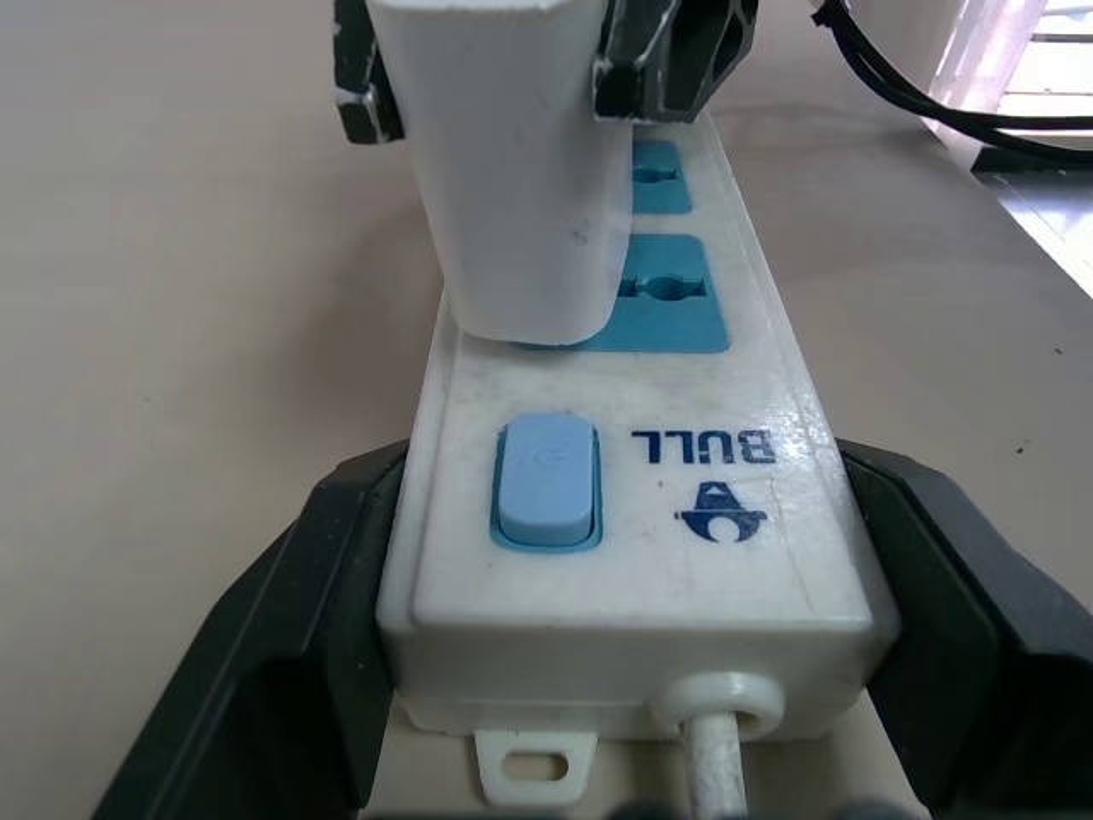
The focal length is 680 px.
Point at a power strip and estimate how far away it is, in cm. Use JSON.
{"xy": [726, 590], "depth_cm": 7.4}
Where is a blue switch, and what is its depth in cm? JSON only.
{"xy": [549, 460], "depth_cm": 8.2}
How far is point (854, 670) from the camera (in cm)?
7.7
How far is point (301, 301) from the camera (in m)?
0.16
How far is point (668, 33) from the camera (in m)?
0.07
